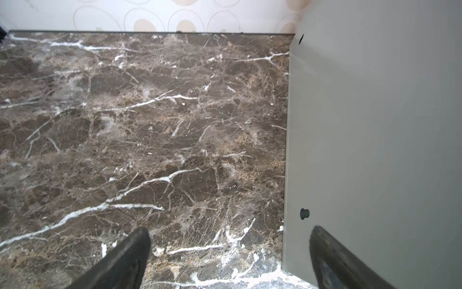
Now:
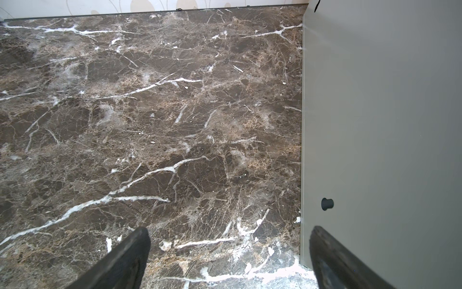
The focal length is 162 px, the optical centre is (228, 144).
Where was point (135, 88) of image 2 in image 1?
[135, 102]
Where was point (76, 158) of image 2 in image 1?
[75, 166]
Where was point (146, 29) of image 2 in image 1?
[147, 48]
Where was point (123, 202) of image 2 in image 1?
[119, 209]
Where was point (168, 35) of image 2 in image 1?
[168, 55]
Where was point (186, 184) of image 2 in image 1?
[180, 194]
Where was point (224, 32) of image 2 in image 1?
[220, 56]
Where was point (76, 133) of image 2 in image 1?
[77, 142]
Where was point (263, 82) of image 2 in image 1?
[253, 102]
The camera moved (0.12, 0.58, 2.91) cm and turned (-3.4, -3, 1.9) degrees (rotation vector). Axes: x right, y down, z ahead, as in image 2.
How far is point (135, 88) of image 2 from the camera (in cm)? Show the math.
Match in image 1: (135, 102)
Lens distortion: small
Without the rotation = (135, 102) rotated by (3.4, 3, -1.9) degrees = (143, 96)
Shift in x = 143 - 135 = 8 px, too small to triangulate
Depth by eye ~ 31.1 cm
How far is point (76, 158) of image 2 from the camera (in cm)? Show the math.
Match in image 1: (75, 166)
Lens distortion: small
Without the rotation = (75, 166) rotated by (3.4, 3, -1.9) degrees = (92, 160)
Shift in x = 92 - 76 = 16 px
Pixels from centre = 92 - 228 = -136 px
Depth = (focal length * move right - pixels from centre * move ahead) / shift = (162 * 0.12 - (-136) * 2.91) / 16 = (19.44 - (-395.76)) / 16 = 415.2 / 16 = 25.9 cm
